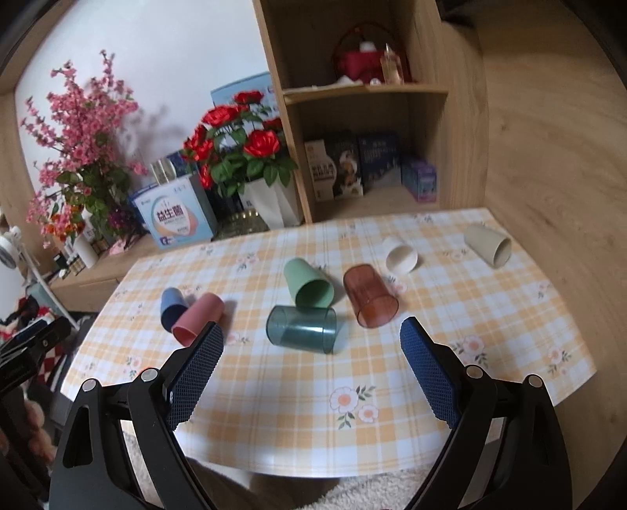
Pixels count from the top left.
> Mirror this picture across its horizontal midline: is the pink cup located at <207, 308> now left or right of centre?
left
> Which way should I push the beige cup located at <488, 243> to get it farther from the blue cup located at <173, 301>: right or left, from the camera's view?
right
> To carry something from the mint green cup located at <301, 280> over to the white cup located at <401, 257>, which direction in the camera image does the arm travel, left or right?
right
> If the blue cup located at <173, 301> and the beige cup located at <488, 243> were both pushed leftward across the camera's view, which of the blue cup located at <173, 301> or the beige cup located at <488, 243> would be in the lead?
the blue cup
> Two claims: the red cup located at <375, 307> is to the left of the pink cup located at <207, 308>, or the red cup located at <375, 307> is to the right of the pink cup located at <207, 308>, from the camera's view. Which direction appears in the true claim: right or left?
right
